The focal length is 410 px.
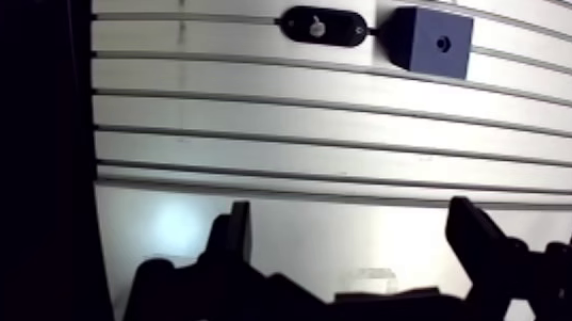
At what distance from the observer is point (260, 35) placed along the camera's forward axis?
0.48m

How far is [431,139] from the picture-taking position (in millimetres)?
540

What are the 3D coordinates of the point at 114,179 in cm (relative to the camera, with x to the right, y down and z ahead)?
(-24.1, 2.7, 54.0)

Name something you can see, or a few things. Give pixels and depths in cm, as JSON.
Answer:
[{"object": "blue block", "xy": [432, 41], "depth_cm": 42.5}, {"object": "slotted table", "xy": [341, 117], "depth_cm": 52.5}, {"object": "black oval holder", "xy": [323, 28], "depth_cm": 43.4}]

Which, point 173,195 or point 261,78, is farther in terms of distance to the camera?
point 173,195

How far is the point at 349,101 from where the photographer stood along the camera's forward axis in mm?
517

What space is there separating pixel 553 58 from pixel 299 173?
42.0 centimetres

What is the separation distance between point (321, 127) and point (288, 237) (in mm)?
162

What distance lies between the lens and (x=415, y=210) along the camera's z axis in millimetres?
569

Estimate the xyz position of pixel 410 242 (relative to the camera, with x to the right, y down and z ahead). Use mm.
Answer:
(187, 123, 587)

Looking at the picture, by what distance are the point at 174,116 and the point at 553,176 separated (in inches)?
23.38

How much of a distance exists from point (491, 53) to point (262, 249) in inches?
16.81

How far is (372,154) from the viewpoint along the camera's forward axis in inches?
21.42

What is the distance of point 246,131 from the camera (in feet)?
1.73

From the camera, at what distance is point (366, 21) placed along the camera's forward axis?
48.2 cm

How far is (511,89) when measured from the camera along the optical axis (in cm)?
51.7

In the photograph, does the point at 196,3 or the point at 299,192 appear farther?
the point at 299,192
